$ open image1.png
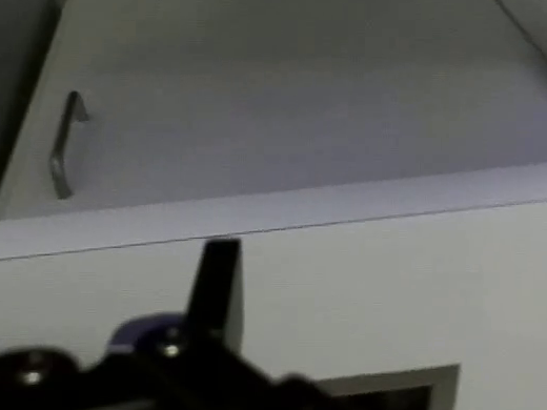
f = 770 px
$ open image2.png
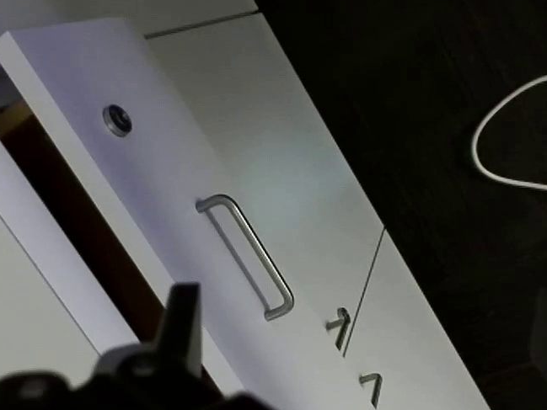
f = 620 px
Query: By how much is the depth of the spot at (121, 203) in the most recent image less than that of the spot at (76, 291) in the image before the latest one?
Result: 74 mm
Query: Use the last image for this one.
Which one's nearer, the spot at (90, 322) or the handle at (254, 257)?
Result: the spot at (90, 322)
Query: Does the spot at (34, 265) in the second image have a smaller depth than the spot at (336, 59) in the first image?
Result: yes
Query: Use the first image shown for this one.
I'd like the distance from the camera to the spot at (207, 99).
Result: 641 mm
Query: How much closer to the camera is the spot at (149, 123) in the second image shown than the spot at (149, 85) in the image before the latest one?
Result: 191 mm
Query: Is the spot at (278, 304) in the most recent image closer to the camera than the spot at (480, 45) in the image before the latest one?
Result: yes
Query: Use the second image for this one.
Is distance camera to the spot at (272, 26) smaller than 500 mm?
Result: no
